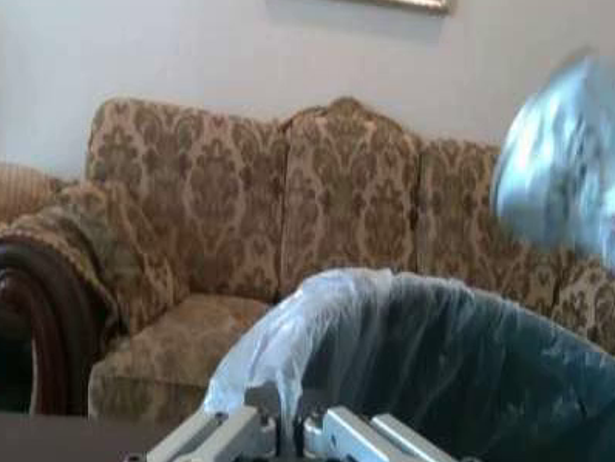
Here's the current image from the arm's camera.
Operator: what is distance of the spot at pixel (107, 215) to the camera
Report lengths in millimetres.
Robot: 1454 mm
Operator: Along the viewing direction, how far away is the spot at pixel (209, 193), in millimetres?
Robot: 1881 mm
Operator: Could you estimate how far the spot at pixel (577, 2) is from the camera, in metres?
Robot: 2.362 m
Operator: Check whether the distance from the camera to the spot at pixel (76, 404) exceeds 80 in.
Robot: No
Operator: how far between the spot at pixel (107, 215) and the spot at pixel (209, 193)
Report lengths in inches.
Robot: 19.2 in
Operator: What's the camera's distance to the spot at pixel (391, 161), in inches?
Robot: 79.7 in
